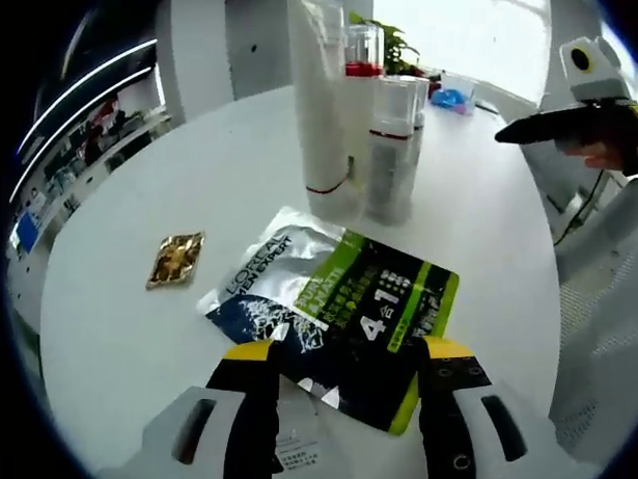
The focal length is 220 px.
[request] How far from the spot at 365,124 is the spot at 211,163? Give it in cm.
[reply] I'd say 28.3 cm.
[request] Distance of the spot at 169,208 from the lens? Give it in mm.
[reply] Somewhere near 250 mm.
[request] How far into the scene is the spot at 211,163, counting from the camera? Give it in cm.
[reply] Around 32.6 cm.
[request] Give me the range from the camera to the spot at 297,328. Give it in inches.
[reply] About 5.0 in.
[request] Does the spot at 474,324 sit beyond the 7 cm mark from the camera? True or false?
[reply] True
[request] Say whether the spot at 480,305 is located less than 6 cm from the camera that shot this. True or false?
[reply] False
